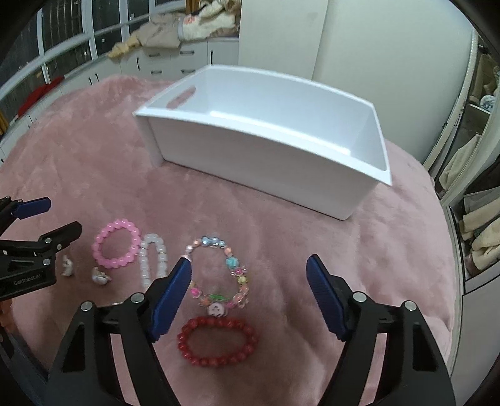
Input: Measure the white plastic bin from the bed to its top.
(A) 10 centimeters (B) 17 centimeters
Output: A
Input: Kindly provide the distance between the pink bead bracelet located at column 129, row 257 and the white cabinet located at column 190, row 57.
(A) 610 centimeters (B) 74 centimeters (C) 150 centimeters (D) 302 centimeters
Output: C
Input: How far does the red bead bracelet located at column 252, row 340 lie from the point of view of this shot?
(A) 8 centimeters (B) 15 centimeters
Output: B
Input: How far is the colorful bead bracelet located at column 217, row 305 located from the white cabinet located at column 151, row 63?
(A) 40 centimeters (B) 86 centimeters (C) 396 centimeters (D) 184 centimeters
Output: D
